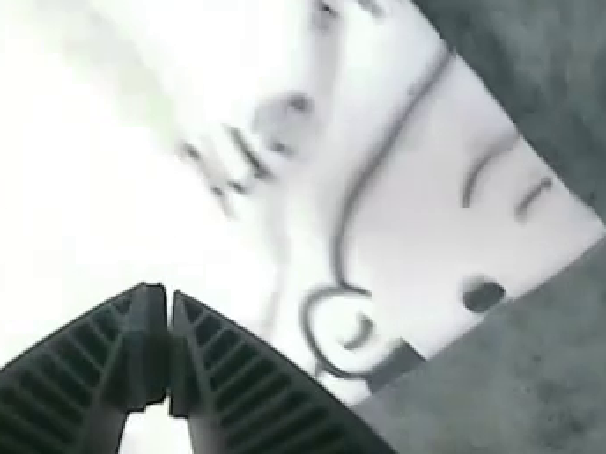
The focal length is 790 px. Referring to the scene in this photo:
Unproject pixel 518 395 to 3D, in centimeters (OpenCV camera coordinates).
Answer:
(5.7, 4.5, 22.3)

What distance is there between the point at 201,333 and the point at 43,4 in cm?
8.2

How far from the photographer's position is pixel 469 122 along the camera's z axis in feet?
0.578

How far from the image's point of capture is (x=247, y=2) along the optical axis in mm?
161

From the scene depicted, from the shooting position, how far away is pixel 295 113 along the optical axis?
0.173 m

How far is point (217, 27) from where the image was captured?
0.535 ft

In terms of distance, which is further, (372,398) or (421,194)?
(372,398)

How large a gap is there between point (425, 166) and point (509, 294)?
0.039 meters

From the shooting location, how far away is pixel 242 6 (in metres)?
0.161

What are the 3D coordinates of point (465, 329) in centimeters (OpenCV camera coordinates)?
(3.8, 2.4, 19.7)

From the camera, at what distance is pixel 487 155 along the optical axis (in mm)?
180

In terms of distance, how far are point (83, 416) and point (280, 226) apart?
9.4 cm

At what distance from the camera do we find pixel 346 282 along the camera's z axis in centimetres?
19.2

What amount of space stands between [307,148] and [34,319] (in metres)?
0.082

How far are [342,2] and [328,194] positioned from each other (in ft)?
0.144

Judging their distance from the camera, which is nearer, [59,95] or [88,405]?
[88,405]

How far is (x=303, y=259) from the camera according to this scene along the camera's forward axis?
7.51 inches

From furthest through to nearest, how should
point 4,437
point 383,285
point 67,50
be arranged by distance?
point 383,285, point 67,50, point 4,437

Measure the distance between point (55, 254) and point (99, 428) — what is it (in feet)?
0.308

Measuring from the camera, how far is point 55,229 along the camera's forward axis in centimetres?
18.5

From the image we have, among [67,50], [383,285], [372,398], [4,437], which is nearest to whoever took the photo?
[4,437]

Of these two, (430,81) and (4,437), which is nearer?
(4,437)

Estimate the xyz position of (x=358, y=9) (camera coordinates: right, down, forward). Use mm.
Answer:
(11, -45, 163)
